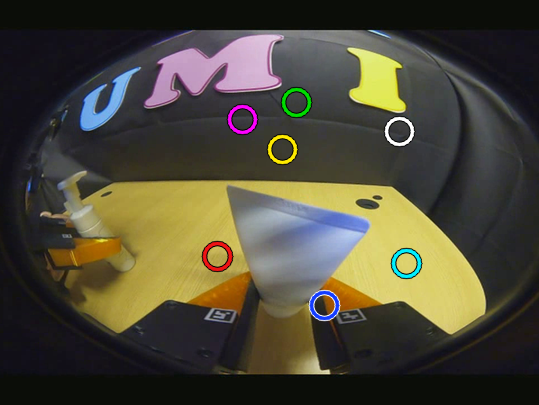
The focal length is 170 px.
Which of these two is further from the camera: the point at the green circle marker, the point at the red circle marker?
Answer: the point at the green circle marker
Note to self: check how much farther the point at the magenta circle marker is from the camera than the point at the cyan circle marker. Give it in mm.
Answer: 207mm
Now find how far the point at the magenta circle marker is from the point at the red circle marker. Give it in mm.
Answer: 370mm
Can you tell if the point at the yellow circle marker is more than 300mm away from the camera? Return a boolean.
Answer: true
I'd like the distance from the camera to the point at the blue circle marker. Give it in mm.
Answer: 81mm
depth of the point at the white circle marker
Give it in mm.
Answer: 335mm
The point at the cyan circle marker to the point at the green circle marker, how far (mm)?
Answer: 449mm
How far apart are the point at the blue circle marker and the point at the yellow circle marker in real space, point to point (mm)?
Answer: 434mm
